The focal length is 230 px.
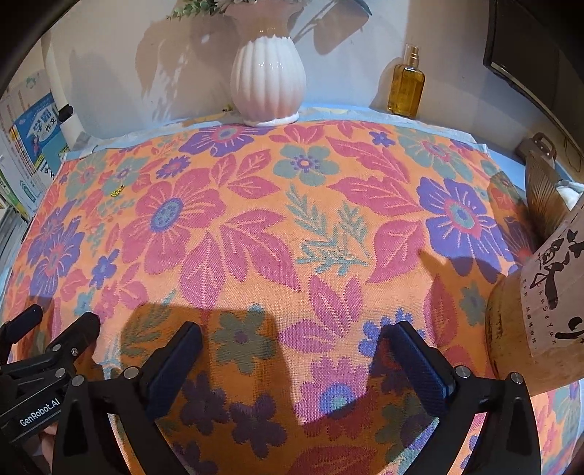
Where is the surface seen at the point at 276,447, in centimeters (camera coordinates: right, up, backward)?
(-0.8, -8.8, -7.8)

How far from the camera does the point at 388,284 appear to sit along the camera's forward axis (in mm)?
123

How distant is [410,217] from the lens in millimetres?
152

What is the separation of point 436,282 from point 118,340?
0.205 meters

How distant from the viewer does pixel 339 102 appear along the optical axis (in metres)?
0.306

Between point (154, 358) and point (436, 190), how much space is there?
0.778 ft

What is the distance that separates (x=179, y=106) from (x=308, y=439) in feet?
1.531

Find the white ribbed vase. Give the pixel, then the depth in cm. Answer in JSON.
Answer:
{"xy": [268, 83], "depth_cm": 18.5}

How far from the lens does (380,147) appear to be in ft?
0.667

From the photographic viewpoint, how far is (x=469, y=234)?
0.144m

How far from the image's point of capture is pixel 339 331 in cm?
11.0

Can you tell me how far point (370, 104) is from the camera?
0.998 ft

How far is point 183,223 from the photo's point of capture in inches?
5.98

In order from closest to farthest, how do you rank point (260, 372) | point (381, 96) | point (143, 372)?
point (143, 372)
point (260, 372)
point (381, 96)

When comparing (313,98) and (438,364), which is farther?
(313,98)

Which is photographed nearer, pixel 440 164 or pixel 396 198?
pixel 396 198

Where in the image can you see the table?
(510, 166)

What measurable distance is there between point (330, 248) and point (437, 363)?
0.299 feet

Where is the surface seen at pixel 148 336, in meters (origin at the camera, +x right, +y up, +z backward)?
(-0.086, -0.045, -0.106)
